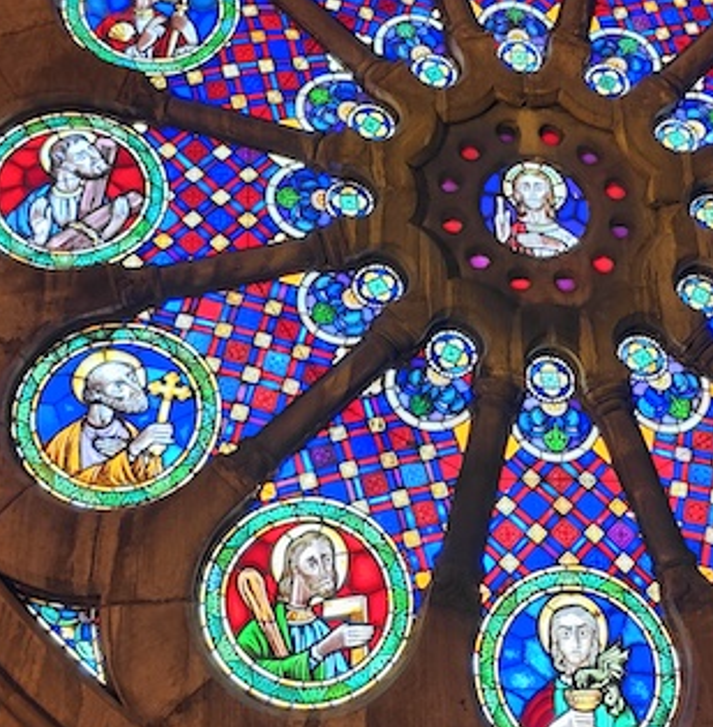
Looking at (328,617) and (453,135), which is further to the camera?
(453,135)

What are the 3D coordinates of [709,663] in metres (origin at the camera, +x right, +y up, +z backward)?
(1.63, -1.38, -8.59)

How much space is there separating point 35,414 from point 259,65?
2623 mm

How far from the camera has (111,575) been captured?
27.9ft

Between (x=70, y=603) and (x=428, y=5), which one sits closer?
(x=70, y=603)

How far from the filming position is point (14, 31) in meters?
10.0

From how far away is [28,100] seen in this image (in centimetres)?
986

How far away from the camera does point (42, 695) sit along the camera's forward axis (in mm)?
8147

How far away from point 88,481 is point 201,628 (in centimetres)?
92

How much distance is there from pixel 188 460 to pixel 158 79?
95.3 inches

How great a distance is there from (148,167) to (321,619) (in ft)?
8.98

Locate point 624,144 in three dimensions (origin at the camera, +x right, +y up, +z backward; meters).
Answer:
(1.49, 1.23, -10.48)

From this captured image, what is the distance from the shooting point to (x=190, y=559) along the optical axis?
28.1 feet

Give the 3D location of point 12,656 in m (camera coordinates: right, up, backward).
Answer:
(-1.48, -1.26, -8.20)

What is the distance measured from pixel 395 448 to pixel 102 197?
202 cm

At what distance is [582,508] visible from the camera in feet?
30.4

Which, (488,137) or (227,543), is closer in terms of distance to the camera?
(227,543)

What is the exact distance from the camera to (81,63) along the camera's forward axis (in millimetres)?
10003

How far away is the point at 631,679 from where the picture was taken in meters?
8.66

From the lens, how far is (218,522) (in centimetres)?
872

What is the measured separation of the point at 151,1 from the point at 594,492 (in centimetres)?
376
